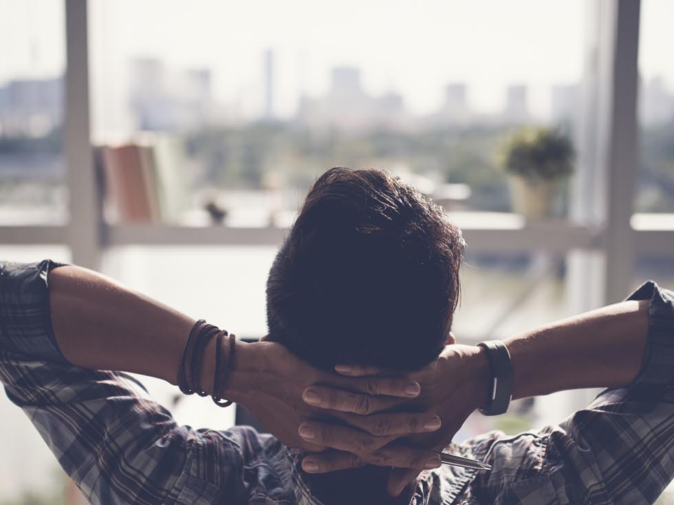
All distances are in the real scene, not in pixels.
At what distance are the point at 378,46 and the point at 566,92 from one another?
1.93 feet

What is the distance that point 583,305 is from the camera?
227 cm

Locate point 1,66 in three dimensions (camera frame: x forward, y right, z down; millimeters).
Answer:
(2218, -994, -548)

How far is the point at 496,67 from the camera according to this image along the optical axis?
2.26m

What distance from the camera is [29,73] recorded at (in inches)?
86.9

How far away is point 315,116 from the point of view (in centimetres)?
230

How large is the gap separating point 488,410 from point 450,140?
1.50 meters

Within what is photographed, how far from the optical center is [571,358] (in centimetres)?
95

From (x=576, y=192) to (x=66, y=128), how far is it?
1514mm

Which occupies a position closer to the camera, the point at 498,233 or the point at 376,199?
the point at 376,199

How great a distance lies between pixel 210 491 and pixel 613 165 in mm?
1589

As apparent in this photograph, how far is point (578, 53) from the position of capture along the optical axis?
7.39 ft

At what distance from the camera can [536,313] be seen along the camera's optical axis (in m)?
2.33

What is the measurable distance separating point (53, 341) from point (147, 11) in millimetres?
1588

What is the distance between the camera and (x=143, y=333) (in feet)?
3.09

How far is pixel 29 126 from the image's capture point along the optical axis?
224cm

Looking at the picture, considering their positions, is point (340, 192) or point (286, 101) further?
point (286, 101)

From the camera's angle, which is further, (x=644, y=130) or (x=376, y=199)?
(x=644, y=130)

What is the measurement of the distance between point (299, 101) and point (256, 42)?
21cm

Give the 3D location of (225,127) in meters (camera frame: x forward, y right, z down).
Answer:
(2.32, -0.34, -0.39)

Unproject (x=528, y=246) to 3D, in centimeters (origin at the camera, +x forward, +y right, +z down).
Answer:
(213, 55, -2)
